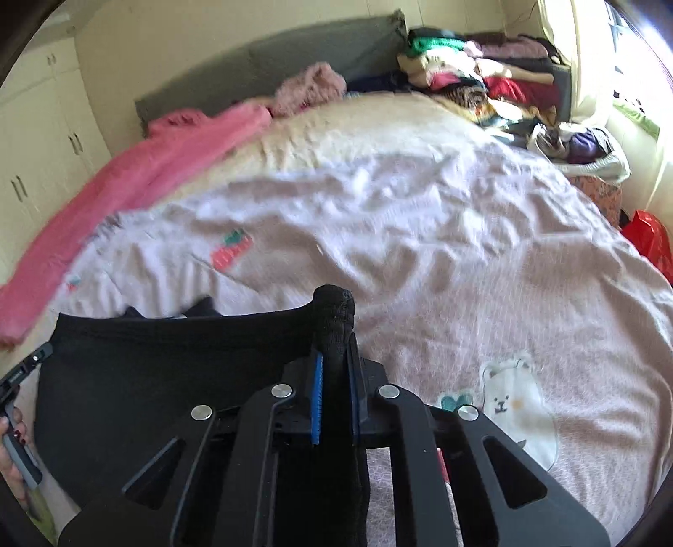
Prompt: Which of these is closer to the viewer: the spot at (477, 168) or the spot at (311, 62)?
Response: The spot at (477, 168), I think.

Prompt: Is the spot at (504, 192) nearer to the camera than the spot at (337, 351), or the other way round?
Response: That would be the spot at (337, 351).

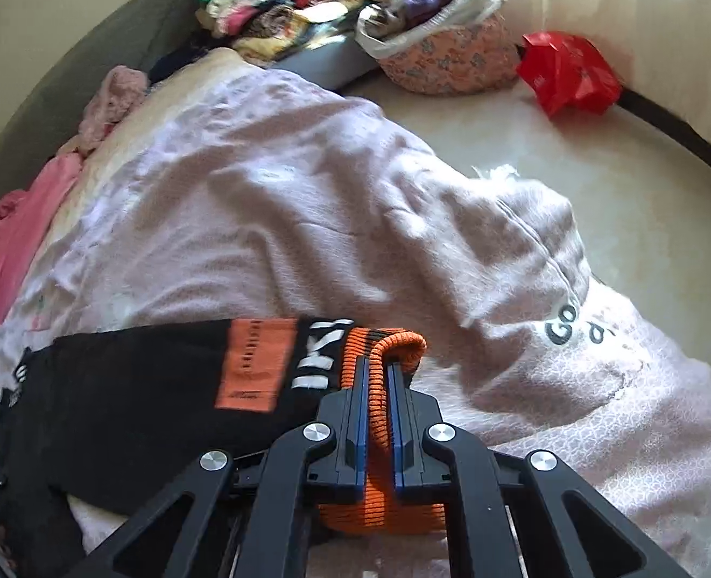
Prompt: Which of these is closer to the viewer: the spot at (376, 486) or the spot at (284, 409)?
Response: The spot at (376, 486), I think.

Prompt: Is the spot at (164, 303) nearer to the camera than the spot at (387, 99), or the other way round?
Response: That would be the spot at (164, 303).

